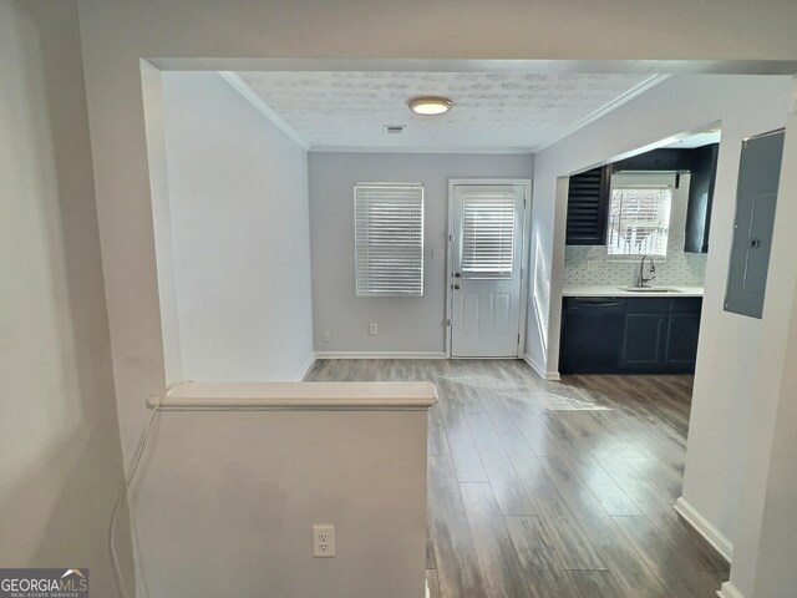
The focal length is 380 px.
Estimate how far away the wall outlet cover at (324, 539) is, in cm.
138.0
